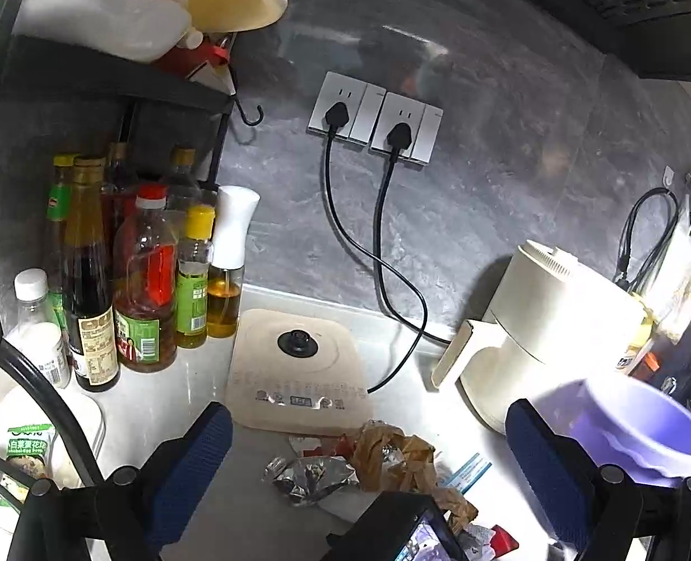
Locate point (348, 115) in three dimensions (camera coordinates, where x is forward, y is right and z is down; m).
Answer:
(0.433, 0.002, -0.226)

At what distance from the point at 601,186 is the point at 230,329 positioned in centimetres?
69.5

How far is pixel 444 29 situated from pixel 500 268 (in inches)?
16.04

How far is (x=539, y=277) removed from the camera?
0.395m

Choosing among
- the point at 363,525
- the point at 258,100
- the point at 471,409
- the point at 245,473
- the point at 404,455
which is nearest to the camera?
the point at 363,525

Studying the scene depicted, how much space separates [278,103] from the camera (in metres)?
0.425

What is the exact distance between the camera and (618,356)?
0.370m

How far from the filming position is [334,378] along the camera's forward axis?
0.421m

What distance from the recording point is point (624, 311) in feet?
1.114

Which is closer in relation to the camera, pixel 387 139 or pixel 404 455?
pixel 404 455

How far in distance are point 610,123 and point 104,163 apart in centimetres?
75.7

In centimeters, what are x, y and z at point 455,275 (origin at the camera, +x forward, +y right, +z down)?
(55.7, 18.4, -1.0)

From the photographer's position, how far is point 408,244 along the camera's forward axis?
0.528 meters

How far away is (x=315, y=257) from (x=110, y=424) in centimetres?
36.8

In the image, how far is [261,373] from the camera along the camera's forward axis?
0.390 meters

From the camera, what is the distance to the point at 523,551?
0.249m

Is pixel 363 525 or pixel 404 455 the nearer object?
pixel 363 525

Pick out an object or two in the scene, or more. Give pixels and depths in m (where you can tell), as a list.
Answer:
- desk [233,532]: 0.224 m
- purple basin [642,425]
- grey wall [507,173]: 0.490 m
- cream kettle [553,341]: 0.367 m
- cream flat appliance [297,377]: 0.403 m
